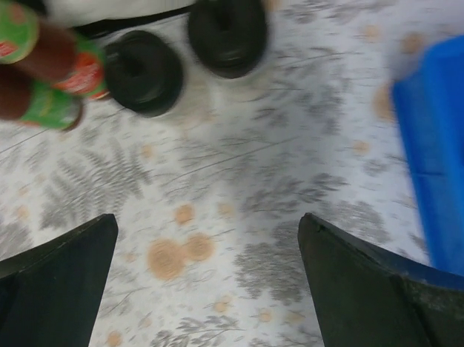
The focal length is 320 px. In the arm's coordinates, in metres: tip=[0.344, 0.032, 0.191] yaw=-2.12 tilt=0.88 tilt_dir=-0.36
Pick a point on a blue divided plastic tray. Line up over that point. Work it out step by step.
Blue divided plastic tray: at (456, 100)
Going straight down, the gripper lands at: (250, 196)
Error right in the image ≈ 0.186 m
Error up in the image ≈ 0.087 m
Image right, in the arm's axes = (cos(yaw), sin(yaw)) = (cos(-2.12), sin(-2.12)) = (-0.522, -0.853)
Image up, in the arm's axes = (-sin(yaw), cos(yaw)) = (0.853, -0.522)
Move = error right · image right + error up · image up = 0.186 · (-0.522, -0.853) + 0.087 · (0.853, -0.522) = (-0.023, -0.204) m
Target = tip + move = (0.344, 0.032) + (-0.023, -0.204) = (0.321, -0.172) m
Length of the move = √((-0.023)² + (-0.204)²) = 0.205 m
Lined up to begin with (within 0.02 m)? 0.205 ≥ 0.02, so no
